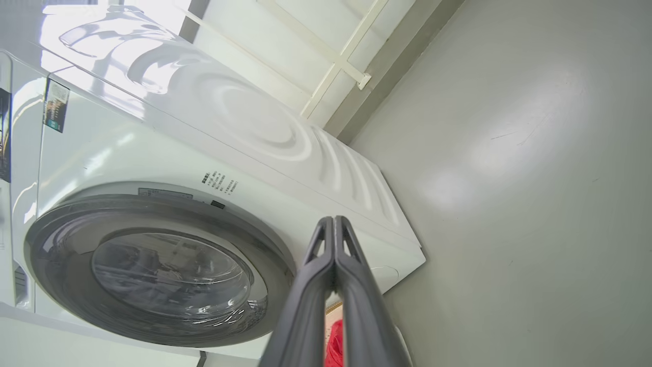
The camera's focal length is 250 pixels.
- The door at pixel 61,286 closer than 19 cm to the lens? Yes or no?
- no
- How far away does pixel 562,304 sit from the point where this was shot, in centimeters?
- 36.5 cm
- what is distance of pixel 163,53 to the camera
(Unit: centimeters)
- 51.0 cm
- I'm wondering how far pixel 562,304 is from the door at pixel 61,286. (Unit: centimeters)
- 84.2 cm
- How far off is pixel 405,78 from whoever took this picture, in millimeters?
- 1076 mm
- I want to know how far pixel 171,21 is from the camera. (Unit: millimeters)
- 1104 mm
